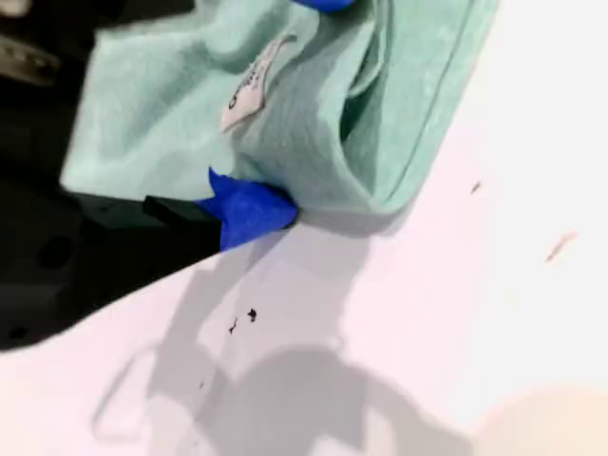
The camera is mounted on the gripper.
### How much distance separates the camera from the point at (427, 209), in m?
0.110 metres

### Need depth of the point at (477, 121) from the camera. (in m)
0.111 metres

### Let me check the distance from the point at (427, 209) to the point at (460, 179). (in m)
0.012 metres

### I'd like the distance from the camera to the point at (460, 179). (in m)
0.109 metres

